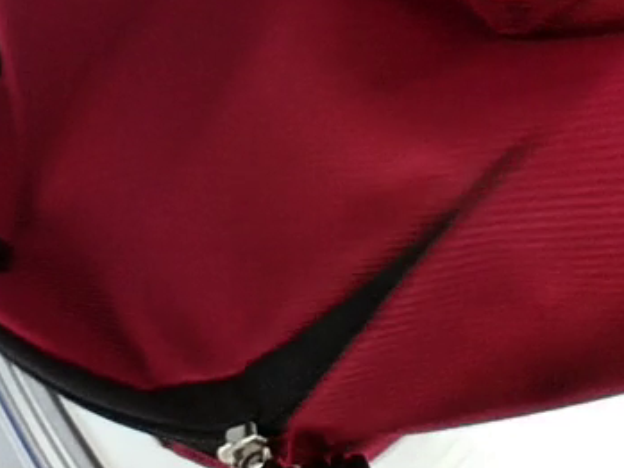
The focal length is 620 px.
| real distance the spot at (213, 27) to the spot at (576, 454) (centimetres) | 15 |
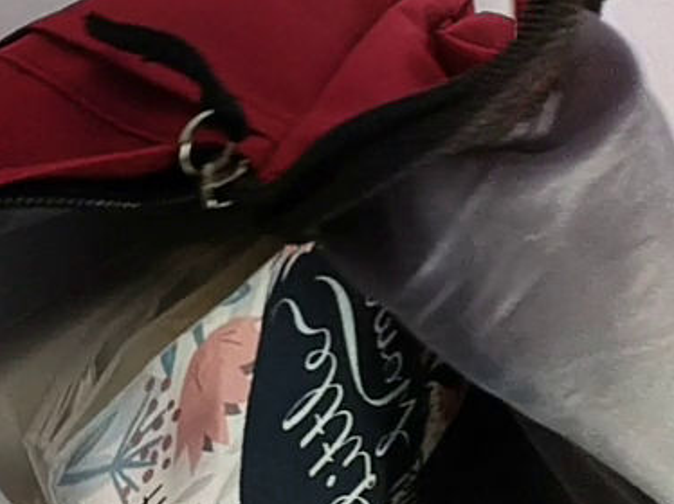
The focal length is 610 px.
| real distance the spot at (67, 222) to the spot at (462, 184) (centimetres) | 13 |
